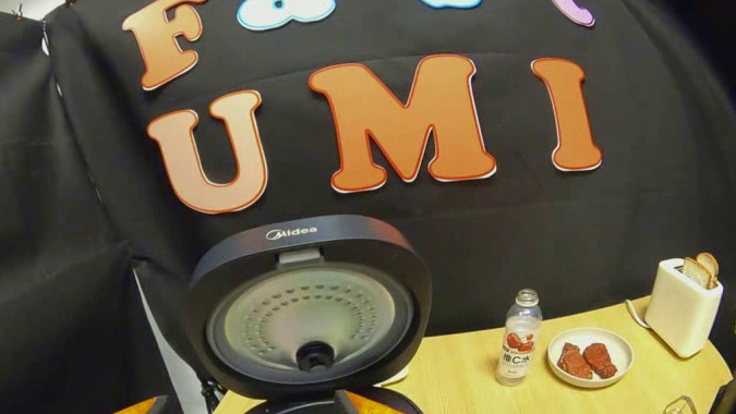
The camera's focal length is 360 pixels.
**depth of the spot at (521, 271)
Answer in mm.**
749

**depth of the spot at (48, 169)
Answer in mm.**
631

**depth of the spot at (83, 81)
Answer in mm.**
744

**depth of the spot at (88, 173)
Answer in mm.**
798

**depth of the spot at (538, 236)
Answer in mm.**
733

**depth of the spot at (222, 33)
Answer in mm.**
737

